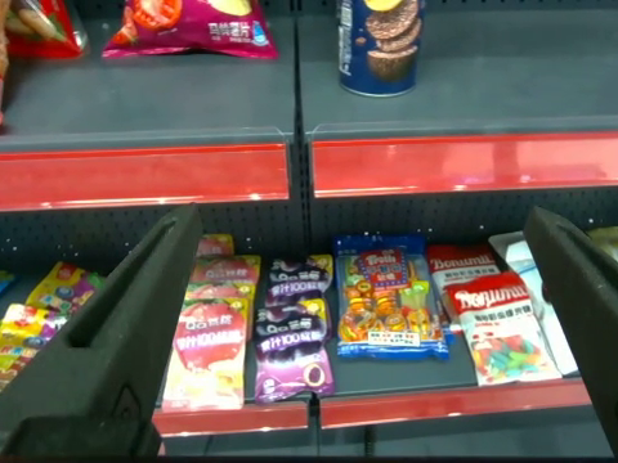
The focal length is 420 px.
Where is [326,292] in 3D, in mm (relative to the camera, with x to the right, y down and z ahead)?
(30, 103, 695)

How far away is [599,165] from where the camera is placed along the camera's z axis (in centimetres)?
29.8

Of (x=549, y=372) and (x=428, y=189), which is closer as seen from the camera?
(x=428, y=189)

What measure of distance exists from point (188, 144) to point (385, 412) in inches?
18.60

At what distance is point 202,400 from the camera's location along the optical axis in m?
0.579

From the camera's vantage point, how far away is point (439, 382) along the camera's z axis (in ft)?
1.918

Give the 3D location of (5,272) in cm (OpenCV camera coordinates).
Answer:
(-57.8, 7.8, 82.6)

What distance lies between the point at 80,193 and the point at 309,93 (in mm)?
195

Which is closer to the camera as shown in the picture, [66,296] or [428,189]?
[428,189]

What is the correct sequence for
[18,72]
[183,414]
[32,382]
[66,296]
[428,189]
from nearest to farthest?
[32,382] < [428,189] < [18,72] < [183,414] < [66,296]

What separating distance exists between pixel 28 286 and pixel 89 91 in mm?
595

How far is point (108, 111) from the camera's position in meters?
0.342

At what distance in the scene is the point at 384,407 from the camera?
0.582 meters

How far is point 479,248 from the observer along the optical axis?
0.741 m

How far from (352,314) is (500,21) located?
0.441 metres

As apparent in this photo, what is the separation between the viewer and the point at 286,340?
62.6 centimetres

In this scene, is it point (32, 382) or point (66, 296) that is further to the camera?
point (66, 296)

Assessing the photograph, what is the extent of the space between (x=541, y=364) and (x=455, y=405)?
5.61 inches

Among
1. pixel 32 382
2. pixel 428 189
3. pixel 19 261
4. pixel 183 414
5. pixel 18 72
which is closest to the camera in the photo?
pixel 32 382

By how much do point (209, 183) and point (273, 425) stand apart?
419mm

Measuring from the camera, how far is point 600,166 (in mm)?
299

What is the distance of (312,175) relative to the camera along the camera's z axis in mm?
303

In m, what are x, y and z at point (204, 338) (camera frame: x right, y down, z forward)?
(-0.152, 0.158, 0.617)
